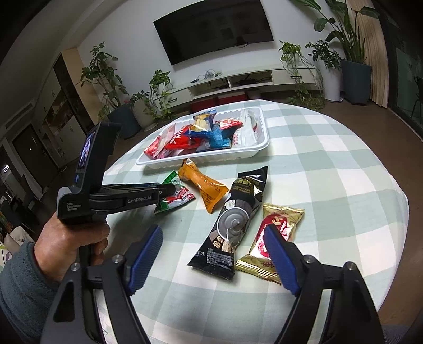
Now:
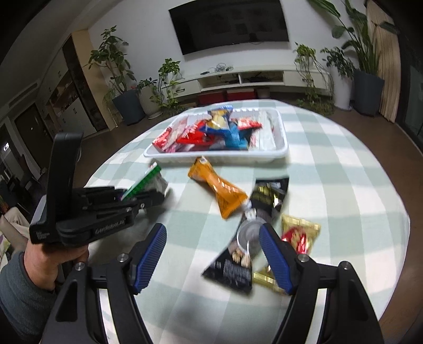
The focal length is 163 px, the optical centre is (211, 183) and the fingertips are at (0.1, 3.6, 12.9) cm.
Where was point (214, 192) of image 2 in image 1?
[199, 189]
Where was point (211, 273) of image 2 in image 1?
[197, 263]
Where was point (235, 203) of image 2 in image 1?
[218, 197]
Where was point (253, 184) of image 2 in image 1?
[235, 178]
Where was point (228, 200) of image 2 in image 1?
[211, 195]
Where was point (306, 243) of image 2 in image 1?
[287, 228]
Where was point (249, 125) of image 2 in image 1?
[230, 125]
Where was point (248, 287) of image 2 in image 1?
[230, 273]
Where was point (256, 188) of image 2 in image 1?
[236, 180]
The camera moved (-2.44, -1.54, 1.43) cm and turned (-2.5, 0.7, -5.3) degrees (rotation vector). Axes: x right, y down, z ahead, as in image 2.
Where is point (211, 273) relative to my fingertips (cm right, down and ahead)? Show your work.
In image 1: (197, 263)
Lens distortion: too large to triangulate
Estimated depth ~ 14.3 cm
Right of the camera ~ 0.0 cm
Down from the camera ~ 8.9 cm
Offset = (right, down, depth) - fingertips = (0.0, 8.9, 14.3) - (0.1, 3.6, 12.9) = (-0.1, 5.3, 1.4) cm
Is that point where the fingertips would close? no
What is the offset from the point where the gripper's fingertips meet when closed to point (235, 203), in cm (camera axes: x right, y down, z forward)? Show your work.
In image 1: (218, 197)
Lens distortion: small
With the camera's turn undone = (218, 197) rotated by (2.5, -0.7, 5.3) degrees = (215, 190)
Parallax in x = 215 - 235 = -20 px
Pixels from centre = 215 - 211 = 4 px
Depth = (focal length * move right - pixels from centre * move ahead) / parallax = (163 * (-2.44) - 4 * 1.43) / (-20) = (-397.72 - 5.72) / (-20) = -403.44 / (-20) = 20.2 cm
Right of the camera = (x - centre x) * depth / focal length = (235 - 211) * 20.2 / 163 = 3.0 cm
Down from the camera = (y - centre y) * depth / focal length = (203 - 183) * 20.2 / 163 = 2.5 cm
Offset = (right, down, depth) - fingertips = (3.0, 2.5, 20.2) - (0.1, 3.6, 12.9) = (2.9, -1.1, 7.3) cm
Is that point where the fingertips would close? no
